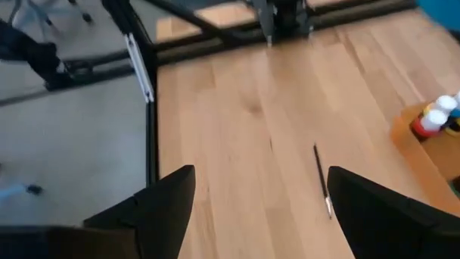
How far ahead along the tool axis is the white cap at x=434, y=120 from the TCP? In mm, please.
~264 millimeters
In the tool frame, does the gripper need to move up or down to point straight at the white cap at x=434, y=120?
down
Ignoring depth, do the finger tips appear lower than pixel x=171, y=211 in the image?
no
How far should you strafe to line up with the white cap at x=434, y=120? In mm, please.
287 millimeters to the right
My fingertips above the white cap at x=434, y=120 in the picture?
no
